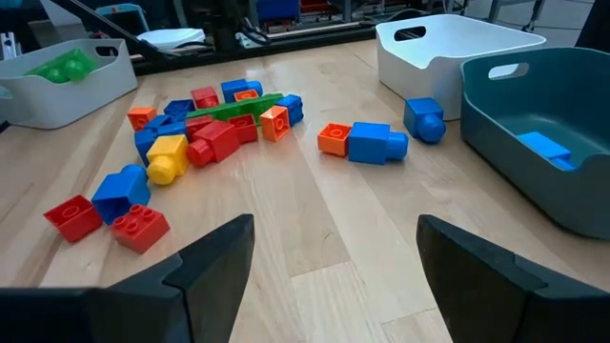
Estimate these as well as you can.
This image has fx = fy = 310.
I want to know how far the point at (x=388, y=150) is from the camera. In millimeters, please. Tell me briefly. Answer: Approximately 316 mm.
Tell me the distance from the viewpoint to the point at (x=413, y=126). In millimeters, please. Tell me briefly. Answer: Close to 357 mm.
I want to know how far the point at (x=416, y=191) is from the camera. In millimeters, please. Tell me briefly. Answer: Close to 287 mm.
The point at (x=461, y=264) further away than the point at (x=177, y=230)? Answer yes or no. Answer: No.
